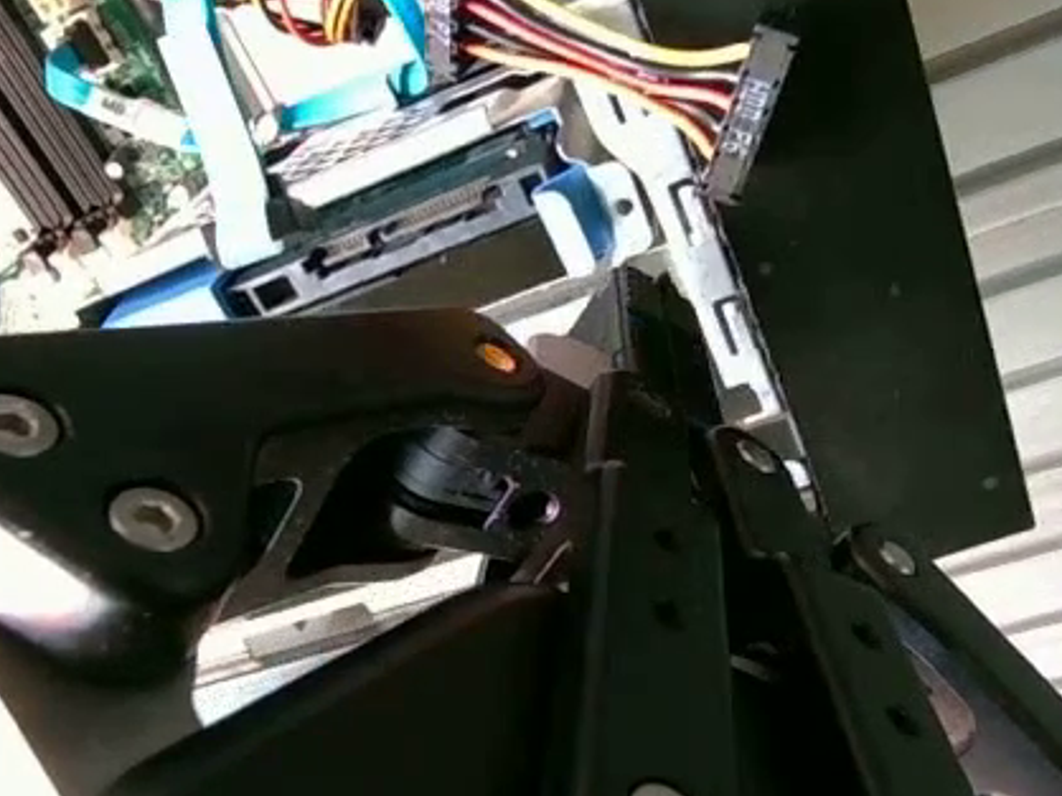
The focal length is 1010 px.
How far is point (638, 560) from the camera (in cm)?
9.0
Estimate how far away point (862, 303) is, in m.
0.163
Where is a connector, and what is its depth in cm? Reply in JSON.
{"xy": [773, 47], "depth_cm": 12.8}
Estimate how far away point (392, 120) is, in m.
0.224
